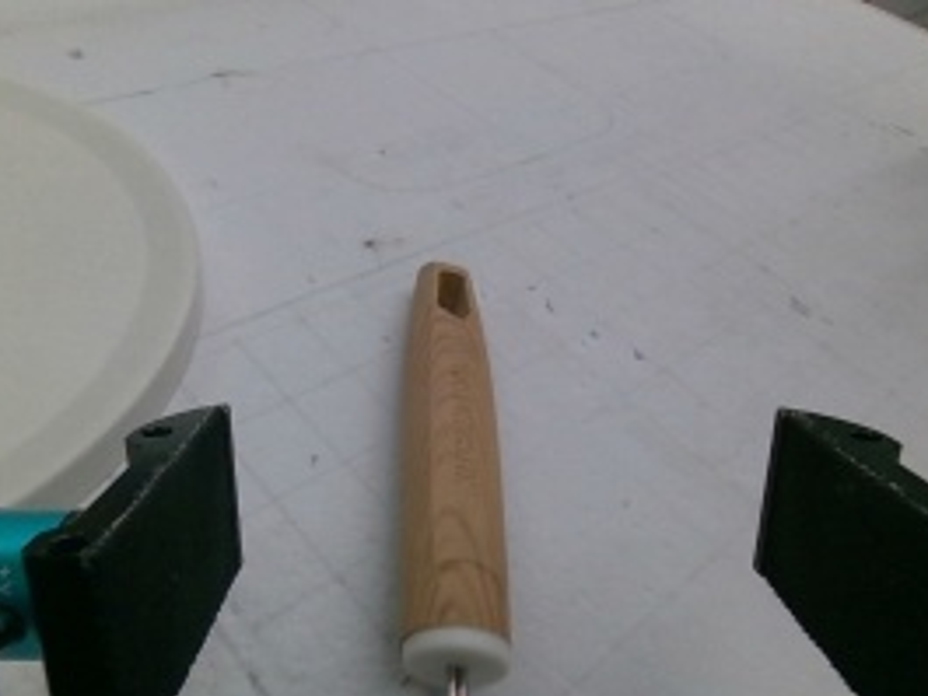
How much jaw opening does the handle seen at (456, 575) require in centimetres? 2.0 cm
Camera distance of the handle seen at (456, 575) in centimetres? 14.2 cm
